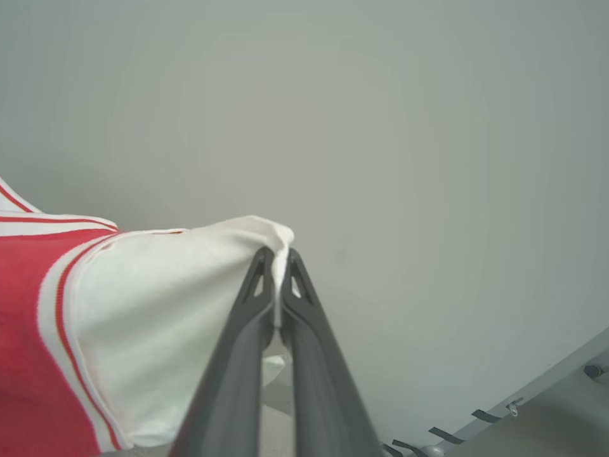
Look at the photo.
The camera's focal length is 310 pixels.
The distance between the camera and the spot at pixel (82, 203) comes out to 0.507 metres.
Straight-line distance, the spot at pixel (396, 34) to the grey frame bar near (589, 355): 0.465 metres.
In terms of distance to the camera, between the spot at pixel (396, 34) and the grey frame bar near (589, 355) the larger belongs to the grey frame bar near (589, 355).
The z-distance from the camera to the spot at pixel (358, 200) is 0.411 metres.
